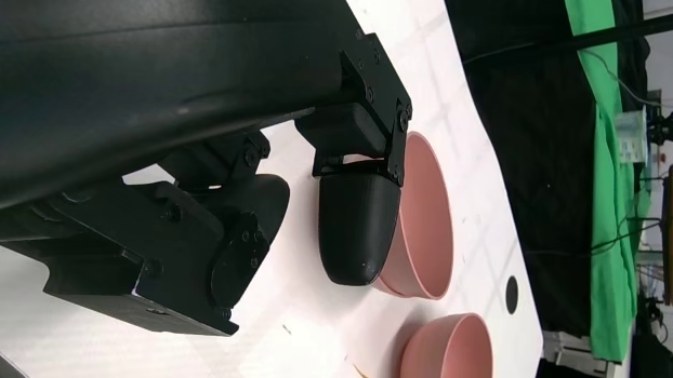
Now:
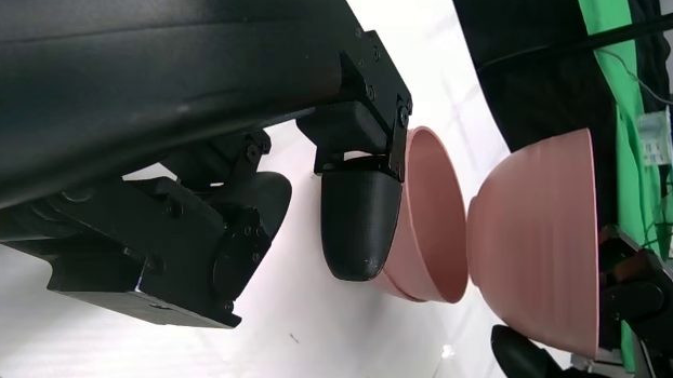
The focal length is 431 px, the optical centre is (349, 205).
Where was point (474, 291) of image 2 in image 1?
[455, 285]
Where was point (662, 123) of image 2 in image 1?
[638, 123]
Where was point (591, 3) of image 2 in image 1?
[577, 4]
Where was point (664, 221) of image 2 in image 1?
[636, 216]
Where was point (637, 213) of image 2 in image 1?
[611, 208]
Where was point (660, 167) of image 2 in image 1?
[634, 165]
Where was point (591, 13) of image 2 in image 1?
[576, 14]
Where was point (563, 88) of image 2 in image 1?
[546, 85]
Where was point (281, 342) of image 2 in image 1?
[276, 334]
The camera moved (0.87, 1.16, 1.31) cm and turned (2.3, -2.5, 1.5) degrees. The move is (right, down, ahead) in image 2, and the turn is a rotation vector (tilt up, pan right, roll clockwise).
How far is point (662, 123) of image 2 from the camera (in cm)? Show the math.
In image 1: (638, 123)
Lens distortion: small
Corrected for the turn = (638, 123) rotated by (-2.3, 2.5, -1.5) degrees = (662, 131)
Shift in y = 131 - 123 = 8 px, too small to triangulate
Depth ~ 88.5 cm
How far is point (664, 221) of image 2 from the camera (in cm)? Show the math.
In image 1: (636, 216)
Lens distortion: small
Corrected for the turn = (636, 216) rotated by (-2.3, 2.5, -1.5) degrees = (665, 226)
Shift in y = 226 - 221 = 5 px, too small to triangulate
Depth ~ 108.8 cm
